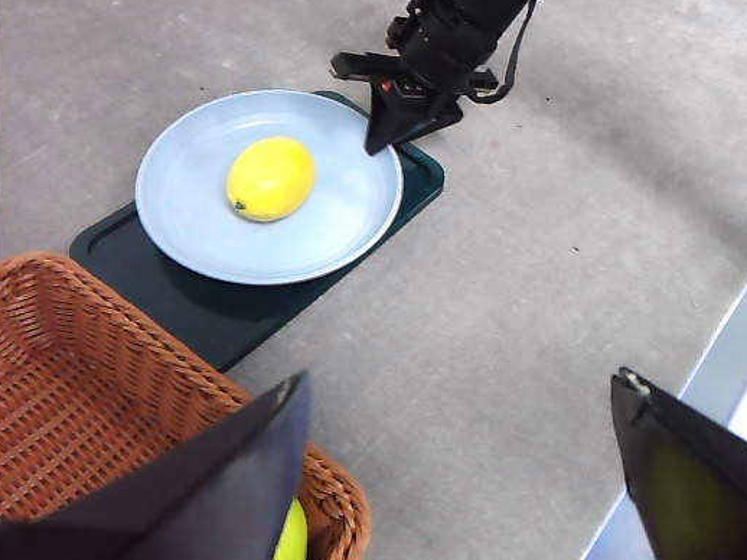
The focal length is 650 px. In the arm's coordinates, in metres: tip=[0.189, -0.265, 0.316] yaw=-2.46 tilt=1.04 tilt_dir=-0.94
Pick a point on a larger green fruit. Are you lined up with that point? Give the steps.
Larger green fruit: at (287, 553)
Spot straight below the gripper: below the picture
Offset right in the picture ~ -0.021 m
Offset up in the picture ~ -0.046 m, after correcting for the viewing angle (in raw pixels, the point is above the landing spot)
Picture right, in the arm's axes = (cos(yaw), sin(yaw)) = (cos(-2.46), sin(-2.46)) = (-0.777, -0.630)
Picture up, in the arm's axes = (-sin(yaw), cos(yaw)) = (0.630, -0.777)
Move = offset right * picture right + offset up * picture up = -0.021 * (-0.777, -0.630) + (-0.046) * (0.630, -0.777) = (-0.013, 0.049) m
New position = tip + move = (0.189, -0.265) + (-0.013, 0.049) = (0.176, -0.216) m
Length of the move = sqrt((-0.013)**2 + 0.049**2) = 0.051 m
Lined up (within 0.02 m)? 0.051 >= 0.02, so no
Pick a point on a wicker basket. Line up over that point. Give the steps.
Wicker basket: at (78, 374)
Spot straight below the gripper: below the picture
Offset right in the picture ~ -0.227 m
Offset up in the picture ~ 0.151 m
Picture right, in the arm's axes = (cos(yaw), sin(yaw)) = (cos(-2.46), sin(-2.46)) = (-0.777, -0.630)
Picture up, in the arm's axes = (-sin(yaw), cos(yaw)) = (0.630, -0.777)
Move = offset right * picture right + offset up * picture up = -0.227 * (-0.777, -0.630) + 0.151 * (0.630, -0.777) = (0.272, 0.026) m
New position = tip + move = (0.189, -0.265) + (0.272, 0.026) = (0.461, -0.239) m
Length of the move = sqrt(0.272**2 + 0.026**2) = 0.273 m
Already lined up (within 0.02 m)? 0.273 >= 0.02, so no
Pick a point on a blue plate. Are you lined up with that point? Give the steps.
Blue plate: at (339, 221)
Spot straight below the gripper: below the picture
Offset right in the picture ~ -0.075 m
Offset up in the picture ~ 0.292 m
Picture right, in the arm's axes = (cos(yaw), sin(yaw)) = (cos(-2.46), sin(-2.46)) = (-0.777, -0.630)
Picture up, in the arm's axes = (-sin(yaw), cos(yaw)) = (0.630, -0.777)
Move = offset right * picture right + offset up * picture up = -0.075 * (-0.777, -0.630) + 0.292 * (0.630, -0.777) = (0.242, -0.180) m
New position = tip + move = (0.189, -0.265) + (0.242, -0.180) = (0.431, -0.445) m
Length of the move = sqrt(0.242**2 + (-0.180)**2) = 0.302 m
Lined up (within 0.02 m)? 0.302 >= 0.02, so no
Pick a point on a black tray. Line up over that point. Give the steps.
Black tray: at (209, 309)
Spot straight below the gripper: below the picture
Offset right in the picture ~ -0.156 m
Offset up in the picture ~ 0.206 m
Picture right, in the arm's axes = (cos(yaw), sin(yaw)) = (cos(-2.46), sin(-2.46)) = (-0.777, -0.630)
Picture up, in the arm's axes = (-sin(yaw), cos(yaw)) = (0.630, -0.777)
Move = offset right * picture right + offset up * picture up = -0.156 * (-0.777, -0.630) + 0.206 * (0.630, -0.777) = (0.251, -0.062) m
New position = tip + move = (0.189, -0.265) + (0.251, -0.062) = (0.440, -0.327) m
Length of the move = sqrt(0.251**2 + (-0.062)**2) = 0.259 m
Already lined up (within 0.02 m)? 0.259 >= 0.02, so no
